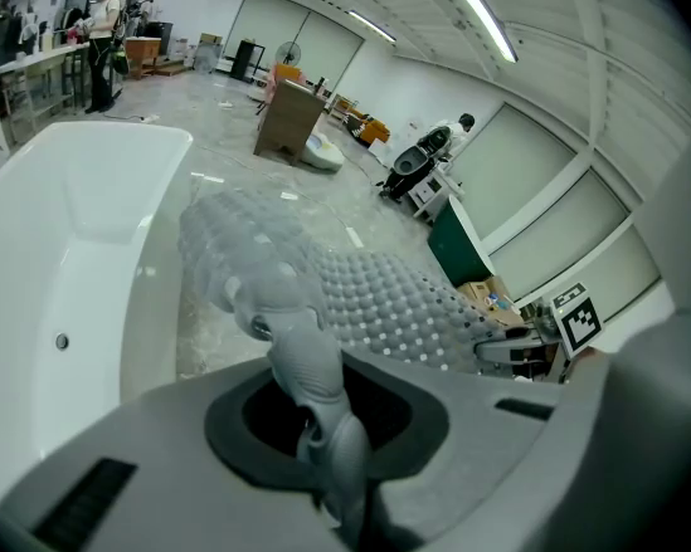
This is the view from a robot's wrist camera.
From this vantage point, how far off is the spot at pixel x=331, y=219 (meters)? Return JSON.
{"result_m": 1.683}

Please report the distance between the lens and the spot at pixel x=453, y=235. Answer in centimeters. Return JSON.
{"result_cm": 241.1}

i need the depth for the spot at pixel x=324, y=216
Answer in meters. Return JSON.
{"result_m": 1.641}

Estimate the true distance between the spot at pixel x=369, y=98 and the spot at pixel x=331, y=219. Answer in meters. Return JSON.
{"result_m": 6.019}

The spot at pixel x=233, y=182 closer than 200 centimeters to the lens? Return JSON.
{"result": true}

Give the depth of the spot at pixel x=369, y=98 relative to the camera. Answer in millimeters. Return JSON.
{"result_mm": 4670}

